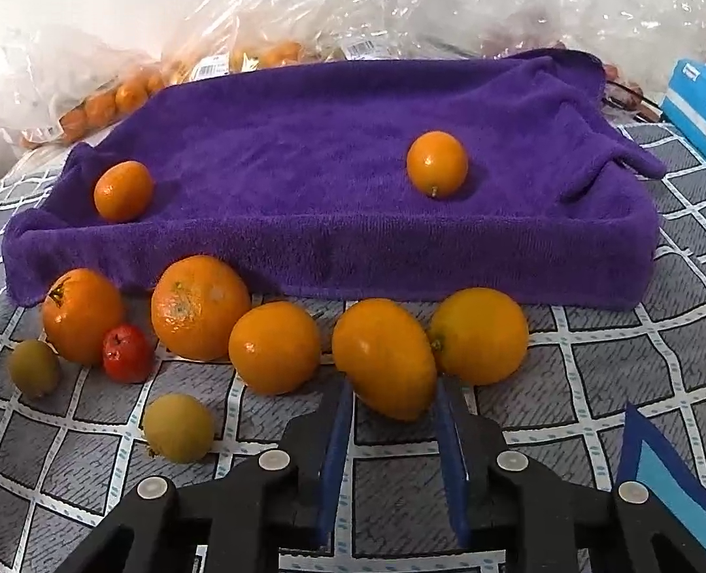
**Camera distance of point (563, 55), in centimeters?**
26.2

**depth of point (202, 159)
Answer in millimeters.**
263

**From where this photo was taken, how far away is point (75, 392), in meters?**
0.148

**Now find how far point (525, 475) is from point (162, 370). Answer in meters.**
0.142

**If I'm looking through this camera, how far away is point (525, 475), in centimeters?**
6.9

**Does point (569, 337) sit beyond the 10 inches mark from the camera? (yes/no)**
No.

